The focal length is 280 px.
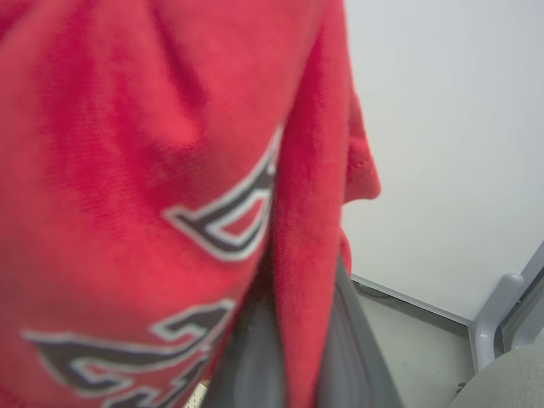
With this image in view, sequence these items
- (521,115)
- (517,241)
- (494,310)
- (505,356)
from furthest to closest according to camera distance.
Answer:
(494,310) > (517,241) > (521,115) > (505,356)

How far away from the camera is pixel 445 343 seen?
2.099ft

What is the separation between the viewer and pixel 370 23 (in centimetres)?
46.9

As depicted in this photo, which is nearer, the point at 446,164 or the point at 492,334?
the point at 446,164

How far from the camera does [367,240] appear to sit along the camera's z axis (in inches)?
25.79

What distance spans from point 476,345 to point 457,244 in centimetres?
24.3

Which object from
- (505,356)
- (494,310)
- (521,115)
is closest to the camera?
(505,356)

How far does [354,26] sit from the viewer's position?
0.481 meters

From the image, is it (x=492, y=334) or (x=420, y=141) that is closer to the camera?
(x=420, y=141)

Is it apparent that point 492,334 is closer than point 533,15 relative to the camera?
No

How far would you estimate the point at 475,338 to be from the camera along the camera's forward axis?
580 millimetres

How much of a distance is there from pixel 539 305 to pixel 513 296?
0.169ft

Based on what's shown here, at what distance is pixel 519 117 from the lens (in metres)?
0.409

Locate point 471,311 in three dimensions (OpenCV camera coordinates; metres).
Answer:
(0.470, 0.256, 0.597)

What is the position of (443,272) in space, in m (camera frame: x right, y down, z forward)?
(0.392, 0.158, 0.591)

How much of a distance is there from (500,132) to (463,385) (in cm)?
53.5

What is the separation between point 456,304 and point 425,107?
0.468 meters

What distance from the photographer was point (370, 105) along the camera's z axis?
525 mm

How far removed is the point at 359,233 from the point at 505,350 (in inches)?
16.65

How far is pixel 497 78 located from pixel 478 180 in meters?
0.181

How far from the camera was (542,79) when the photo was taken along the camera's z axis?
14.73 inches

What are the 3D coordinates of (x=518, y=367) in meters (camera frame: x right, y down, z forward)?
(0.298, 0.201, 0.293)

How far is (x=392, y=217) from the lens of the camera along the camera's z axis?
59.8 cm
